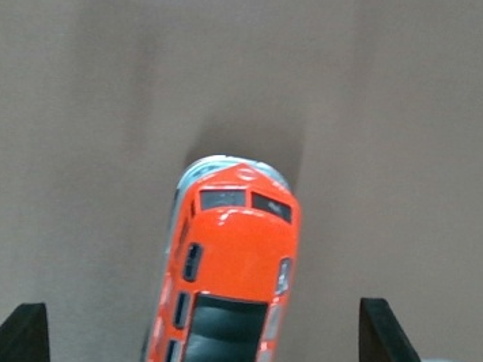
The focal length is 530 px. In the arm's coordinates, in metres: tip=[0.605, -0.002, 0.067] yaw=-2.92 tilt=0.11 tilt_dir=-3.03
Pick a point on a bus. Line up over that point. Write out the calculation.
Bus: at (225, 304)
Where the gripper would land: (203, 283)
Offset right in the picture ≈ 0.007 m
Offset up in the picture ≈ -0.008 m
Picture right, in the arm's axes = (cos(yaw), sin(yaw)) = (cos(-2.92), sin(-2.92)) = (-0.976, -0.220)
Picture up, in the arm's axes = (-sin(yaw), cos(yaw)) = (0.220, -0.976)
Move = offset right · picture right + offset up · picture up = 0.007 · (-0.976, -0.220) + (-0.008) · (0.220, -0.976) = (-0.009, 0.006) m
New position = tip + move = (0.605, -0.002) + (-0.009, 0.006) = (0.596, 0.004) m
Length of the move = √((-0.009)² + 0.006²) = 0.011 m
Lined up before moving (within 0.02 m)? 0.011 < 0.02, so yes
